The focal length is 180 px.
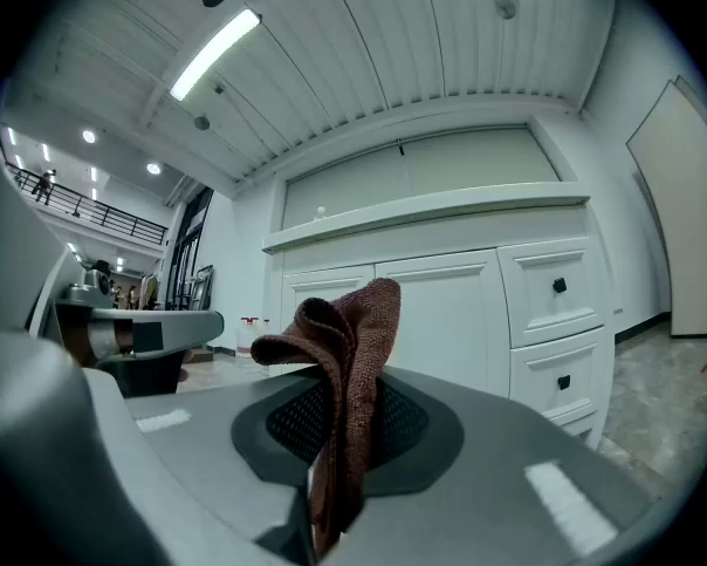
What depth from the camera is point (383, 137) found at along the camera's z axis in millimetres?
1795

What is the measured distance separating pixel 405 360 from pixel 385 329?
0.34 meters

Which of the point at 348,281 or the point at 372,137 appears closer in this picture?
the point at 348,281

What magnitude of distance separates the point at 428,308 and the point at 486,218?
0.866 feet

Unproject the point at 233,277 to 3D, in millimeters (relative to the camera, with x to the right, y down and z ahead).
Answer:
(-1757, -78, 2317)

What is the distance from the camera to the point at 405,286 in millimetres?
410

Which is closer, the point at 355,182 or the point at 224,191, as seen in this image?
the point at 355,182

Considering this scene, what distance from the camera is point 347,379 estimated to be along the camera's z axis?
3.28 inches

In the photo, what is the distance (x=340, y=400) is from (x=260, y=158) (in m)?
3.32

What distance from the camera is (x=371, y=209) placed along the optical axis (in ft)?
1.42

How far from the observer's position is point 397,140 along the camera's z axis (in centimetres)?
180.1

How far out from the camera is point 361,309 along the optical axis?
0.09 metres

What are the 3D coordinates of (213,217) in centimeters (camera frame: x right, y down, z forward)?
(-293.4, -135.3, 302.1)

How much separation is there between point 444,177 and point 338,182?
1.26m

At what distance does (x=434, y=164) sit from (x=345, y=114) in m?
1.27

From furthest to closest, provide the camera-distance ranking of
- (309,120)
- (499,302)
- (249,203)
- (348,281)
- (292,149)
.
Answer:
1. (249,203)
2. (292,149)
3. (309,120)
4. (348,281)
5. (499,302)

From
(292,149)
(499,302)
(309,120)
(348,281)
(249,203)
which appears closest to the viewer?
(499,302)

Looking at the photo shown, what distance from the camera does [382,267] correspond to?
432 millimetres

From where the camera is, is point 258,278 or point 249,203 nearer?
point 258,278

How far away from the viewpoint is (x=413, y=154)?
1721mm

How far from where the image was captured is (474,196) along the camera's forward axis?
1.117 ft

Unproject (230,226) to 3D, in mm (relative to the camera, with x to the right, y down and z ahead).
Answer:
(-2131, -956, 2622)

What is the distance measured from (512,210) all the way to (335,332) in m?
0.51
